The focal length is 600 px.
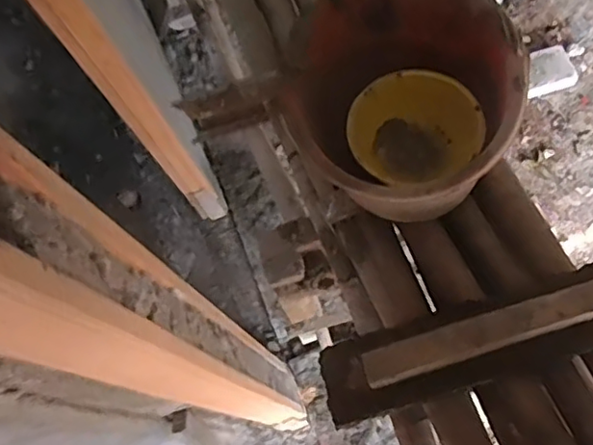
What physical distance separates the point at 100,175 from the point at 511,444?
2.421 meters

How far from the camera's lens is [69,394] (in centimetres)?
117.4

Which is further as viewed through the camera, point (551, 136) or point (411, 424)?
point (551, 136)

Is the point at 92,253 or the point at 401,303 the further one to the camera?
the point at 92,253

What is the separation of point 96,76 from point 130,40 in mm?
499

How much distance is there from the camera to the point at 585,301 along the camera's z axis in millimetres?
613

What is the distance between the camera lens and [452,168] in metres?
0.645

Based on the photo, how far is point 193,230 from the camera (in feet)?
8.998

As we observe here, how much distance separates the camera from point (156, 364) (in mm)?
975

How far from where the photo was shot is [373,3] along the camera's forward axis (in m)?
0.698

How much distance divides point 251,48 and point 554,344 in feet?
2.105

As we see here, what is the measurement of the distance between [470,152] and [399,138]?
0.102 m

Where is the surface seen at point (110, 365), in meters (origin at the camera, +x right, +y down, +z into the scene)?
(-0.261, 0.208, 0.912)

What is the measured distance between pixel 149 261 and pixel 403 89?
0.612 m

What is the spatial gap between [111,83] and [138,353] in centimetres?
111.7

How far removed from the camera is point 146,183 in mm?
2829

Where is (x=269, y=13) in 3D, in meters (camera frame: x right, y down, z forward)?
(-0.038, -0.335, 1.000)

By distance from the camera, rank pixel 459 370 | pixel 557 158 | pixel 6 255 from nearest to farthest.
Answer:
1. pixel 6 255
2. pixel 459 370
3. pixel 557 158

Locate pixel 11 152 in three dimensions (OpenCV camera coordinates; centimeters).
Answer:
(-31.3, -7.6, 74.0)

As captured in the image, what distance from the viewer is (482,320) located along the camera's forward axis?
24.77 inches

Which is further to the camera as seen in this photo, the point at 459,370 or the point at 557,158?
the point at 557,158

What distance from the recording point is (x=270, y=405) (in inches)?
64.99

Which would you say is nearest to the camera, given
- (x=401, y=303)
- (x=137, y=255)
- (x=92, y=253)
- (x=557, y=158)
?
(x=401, y=303)
